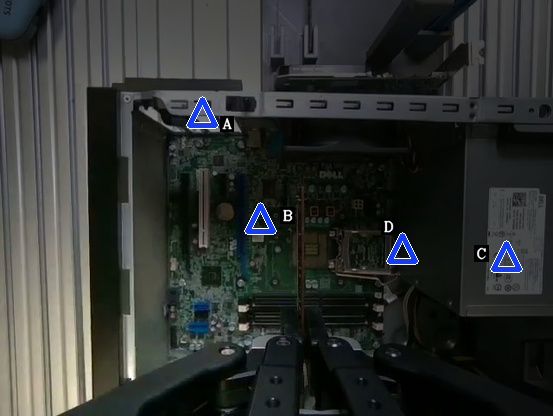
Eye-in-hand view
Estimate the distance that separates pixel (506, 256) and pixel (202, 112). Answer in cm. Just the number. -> 23.8
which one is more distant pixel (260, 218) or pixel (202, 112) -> pixel (260, 218)
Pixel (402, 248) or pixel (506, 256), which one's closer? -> pixel (506, 256)
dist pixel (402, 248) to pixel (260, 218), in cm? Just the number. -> 15.5
